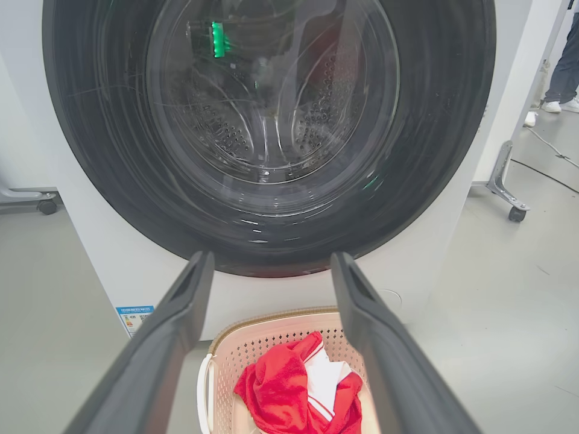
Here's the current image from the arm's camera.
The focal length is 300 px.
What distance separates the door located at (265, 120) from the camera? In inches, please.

I'd estimate 13.8in.

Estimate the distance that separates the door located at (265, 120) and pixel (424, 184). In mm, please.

roughly 198mm

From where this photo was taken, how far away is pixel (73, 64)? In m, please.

Around 0.248m.

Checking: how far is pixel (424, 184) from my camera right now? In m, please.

Somewhere near 0.336m.

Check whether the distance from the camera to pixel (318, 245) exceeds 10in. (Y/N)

Y

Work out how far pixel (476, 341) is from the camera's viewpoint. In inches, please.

About 21.8in.

